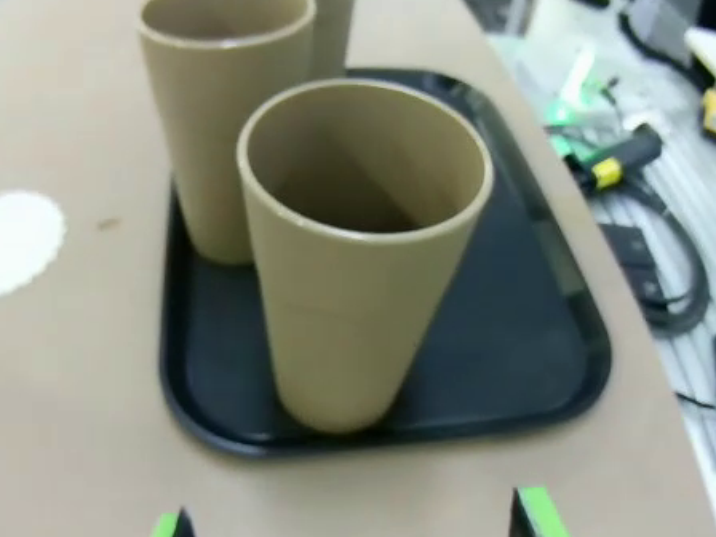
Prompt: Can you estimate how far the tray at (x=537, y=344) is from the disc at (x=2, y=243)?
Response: 36.4 centimeters

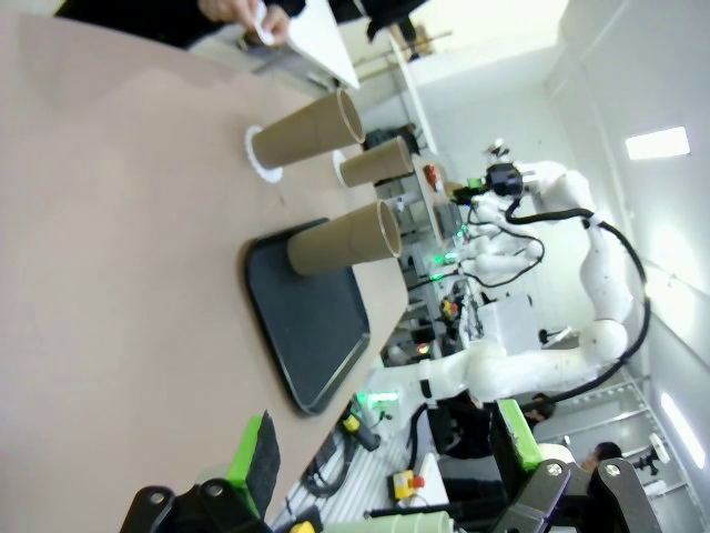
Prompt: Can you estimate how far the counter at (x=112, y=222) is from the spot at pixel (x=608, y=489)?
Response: 39.4 centimeters

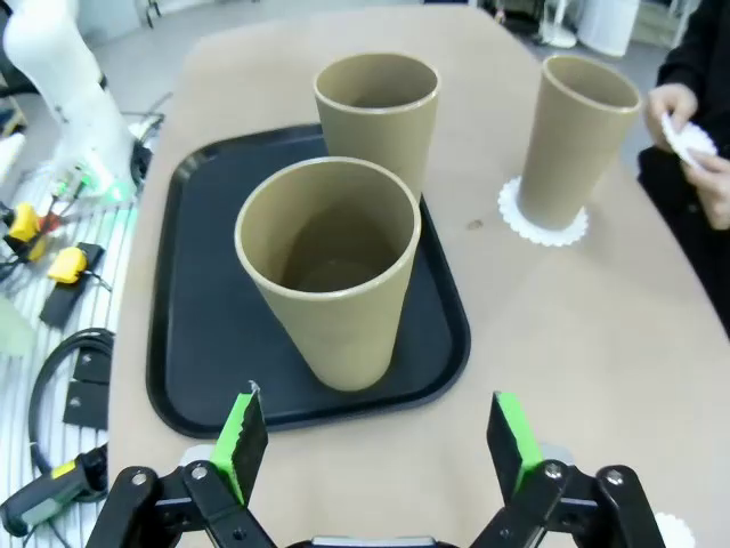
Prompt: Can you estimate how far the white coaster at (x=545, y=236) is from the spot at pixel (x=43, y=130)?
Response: 319.8 centimeters

